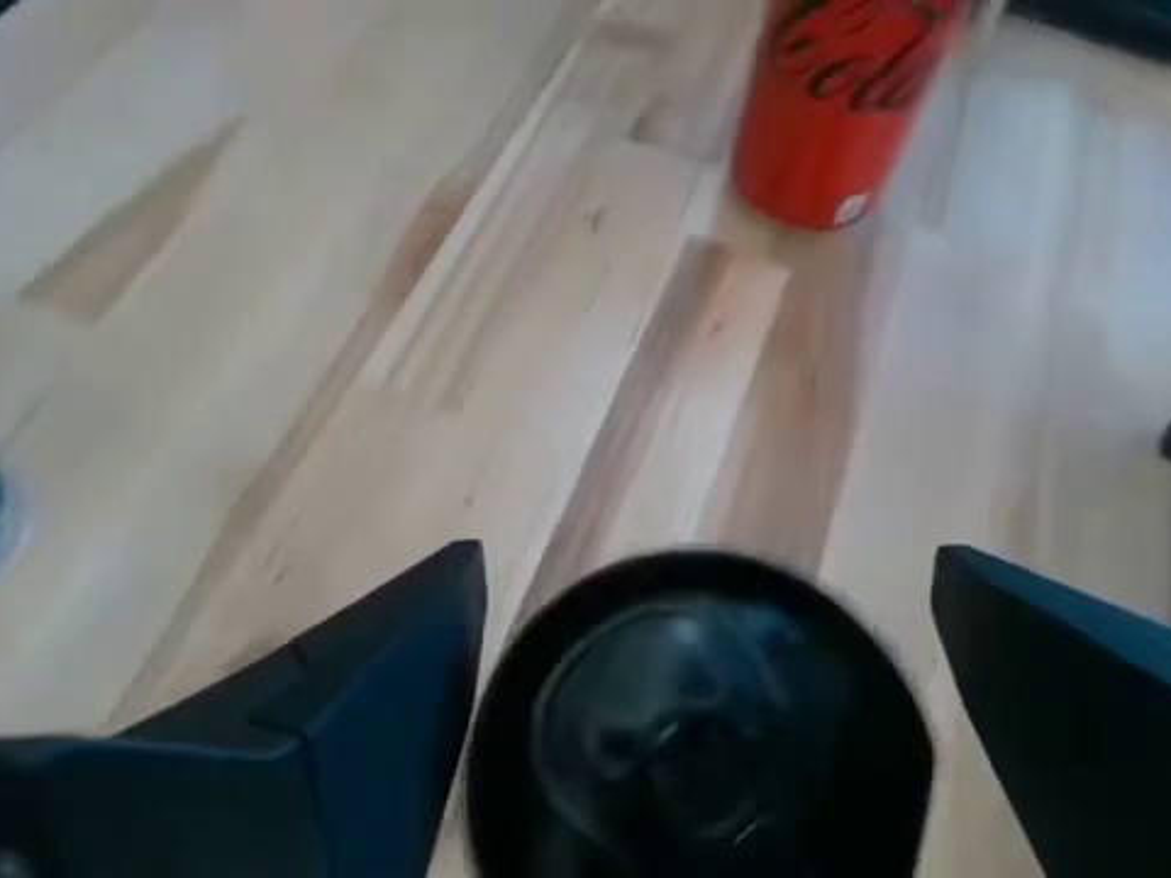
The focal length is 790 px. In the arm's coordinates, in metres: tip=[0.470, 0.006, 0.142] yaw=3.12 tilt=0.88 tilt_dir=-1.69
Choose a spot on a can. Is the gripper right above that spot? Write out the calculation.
Can: pixel (852, 52)
Where the gripper would land: (636, 743)
Offset right in the picture ≈ 0.059 m
Offset up in the picture ≈ 0.198 m
Picture right, in the arm's axes = (cos(yaw), sin(yaw)) = (cos(3.12), sin(3.12)) = (-1.000, 0.022)
Picture up, in the arm's axes = (-sin(yaw), cos(yaw)) = (-0.022, -1.000)
Move = offset right · picture right + offset up · picture up = 0.059 · (-1.000, 0.022) + 0.198 · (-0.022, -1.000) = (-0.063, -0.197) m
Goal = tip + move = (0.470, 0.006) + (-0.063, -0.197) = (0.407, -0.191) m
Distance to move = √((-0.063)² + (-0.197)²) = 0.207 m
Lined up (within 0.02 m)? 0.207 ≥ 0.02, so no
